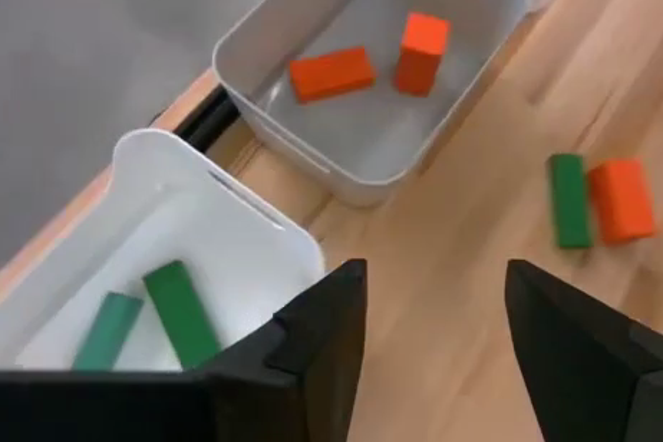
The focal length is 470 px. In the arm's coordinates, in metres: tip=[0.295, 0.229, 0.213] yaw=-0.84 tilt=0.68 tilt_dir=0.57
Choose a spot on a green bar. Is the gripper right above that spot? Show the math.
Green bar: pixel (566, 164)
Where the gripper would land: (378, 332)
Error right in the image ≈ 0.145 m
Error up in the image ≈ 0.125 m
Image right, in the arm's axes = (cos(yaw), sin(yaw)) = (cos(-0.84), sin(-0.84)) = (0.667, -0.745)
Image up, in the arm's axes = (-sin(yaw), cos(yaw)) = (0.745, 0.667)
Move = error right · image right + error up · image up = 0.145 · (0.667, -0.745) + 0.125 · (0.745, 0.667) = (0.190, -0.025) m
Target = tip + move = (0.295, 0.229) + (0.190, -0.025) = (0.485, 0.204) m
Distance to move = √(0.190² + (-0.025)²) = 0.192 m
Lined up (within 0.02 m)? 0.192 ≥ 0.02, so no
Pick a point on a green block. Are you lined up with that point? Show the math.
Green block: pixel (167, 281)
Where the gripper would land: (378, 332)
Error right in the image ≈ -0.137 m
Error up in the image ≈ 0.030 m
Image right, in the arm's axes = (cos(yaw), sin(yaw)) = (cos(-0.84), sin(-0.84)) = (0.667, -0.745)
Image up, in the arm's axes = (-sin(yaw), cos(yaw)) = (0.745, 0.667)
Move = error right · image right + error up · image up = -0.137 · (0.667, -0.745) + 0.030 · (0.745, 0.667) = (-0.069, 0.122) m
Target = tip + move = (0.295, 0.229) + (-0.069, 0.122) = (0.226, 0.351) m
Distance to move = √((-0.069)² + 0.122²) = 0.140 m
Lined up (within 0.02 m)? 0.140 ≥ 0.02, so no
